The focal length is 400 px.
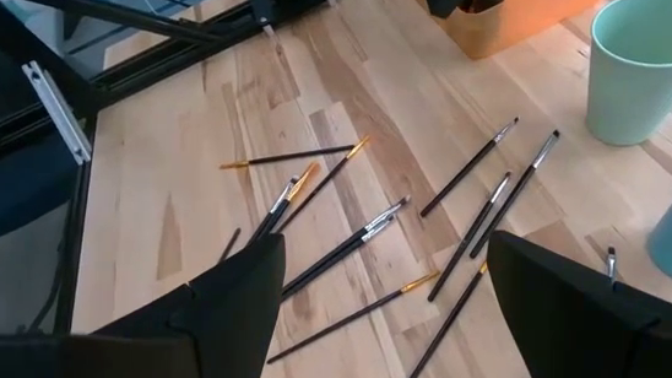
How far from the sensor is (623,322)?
0.059m

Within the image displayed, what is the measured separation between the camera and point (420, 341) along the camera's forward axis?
12.41 inches

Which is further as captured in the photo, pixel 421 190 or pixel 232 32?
pixel 232 32

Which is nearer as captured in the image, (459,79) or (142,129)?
(459,79)

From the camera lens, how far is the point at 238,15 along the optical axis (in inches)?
25.38

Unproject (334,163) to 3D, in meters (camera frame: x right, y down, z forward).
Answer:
(-0.001, -0.028, 0.437)

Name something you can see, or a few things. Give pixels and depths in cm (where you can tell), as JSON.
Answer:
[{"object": "green cup", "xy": [655, 61]}, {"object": "scattered brushes", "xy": [361, 233], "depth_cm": 37.9}]

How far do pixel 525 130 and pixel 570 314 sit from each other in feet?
1.153

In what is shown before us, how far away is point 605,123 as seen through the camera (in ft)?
1.078

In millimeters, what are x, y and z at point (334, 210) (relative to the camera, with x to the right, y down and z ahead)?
(-1, 21, 406)

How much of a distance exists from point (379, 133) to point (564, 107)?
189 mm

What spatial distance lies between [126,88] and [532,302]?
27.55 inches

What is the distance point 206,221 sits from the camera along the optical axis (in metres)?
0.454

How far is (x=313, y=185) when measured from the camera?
431 mm

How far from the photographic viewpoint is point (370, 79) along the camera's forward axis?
0.490m

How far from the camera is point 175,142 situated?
547 millimetres

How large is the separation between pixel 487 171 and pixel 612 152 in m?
0.109

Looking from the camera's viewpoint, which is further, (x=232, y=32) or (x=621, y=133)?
(x=232, y=32)
